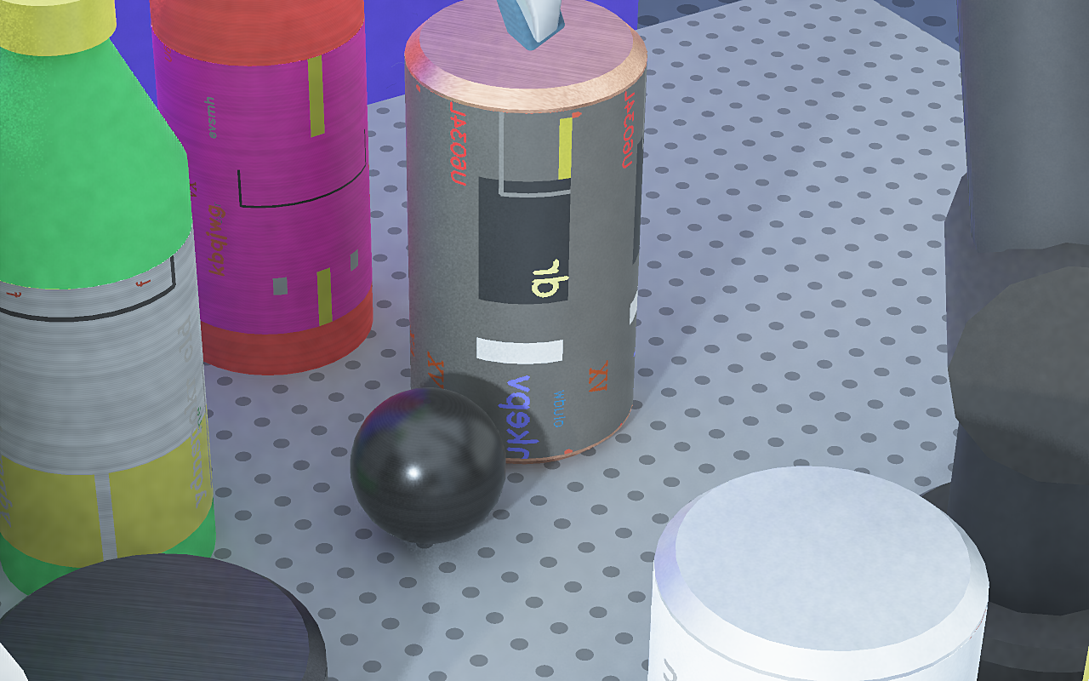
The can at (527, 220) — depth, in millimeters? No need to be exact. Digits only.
665
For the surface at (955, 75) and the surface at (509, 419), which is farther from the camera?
surface at (955, 75)
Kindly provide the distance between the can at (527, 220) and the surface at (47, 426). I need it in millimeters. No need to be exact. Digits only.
138
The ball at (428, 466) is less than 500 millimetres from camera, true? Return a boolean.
false
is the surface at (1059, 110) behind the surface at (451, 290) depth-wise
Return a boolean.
false
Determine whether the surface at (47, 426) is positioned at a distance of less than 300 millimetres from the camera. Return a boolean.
false
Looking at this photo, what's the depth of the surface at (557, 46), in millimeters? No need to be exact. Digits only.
668
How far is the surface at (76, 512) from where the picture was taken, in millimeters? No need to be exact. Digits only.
639
